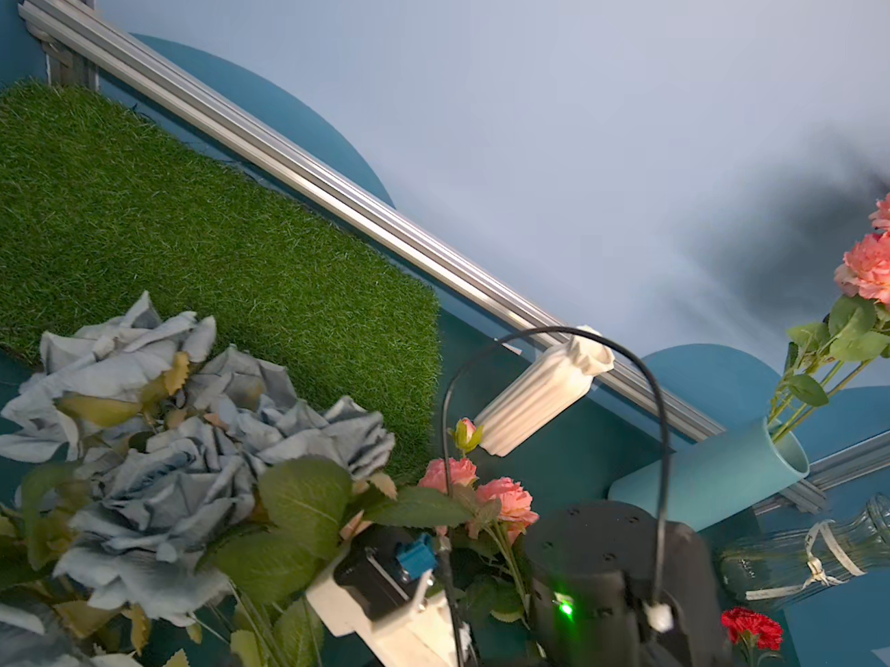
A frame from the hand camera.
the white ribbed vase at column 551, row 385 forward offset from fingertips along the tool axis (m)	0.35
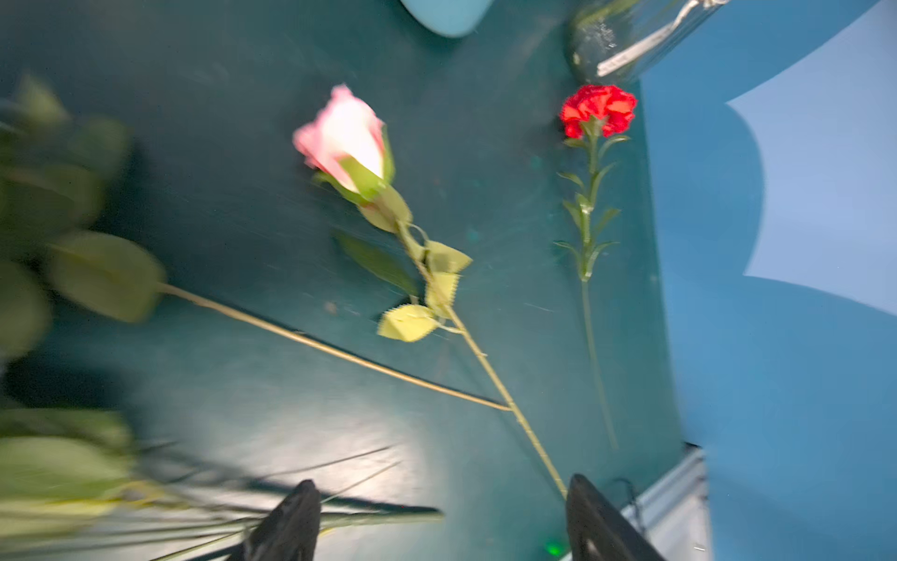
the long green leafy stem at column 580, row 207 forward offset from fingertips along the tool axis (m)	0.28
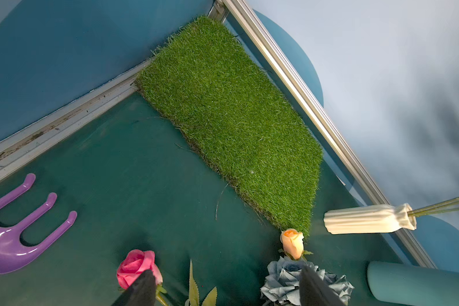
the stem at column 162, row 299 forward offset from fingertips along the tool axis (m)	0.09
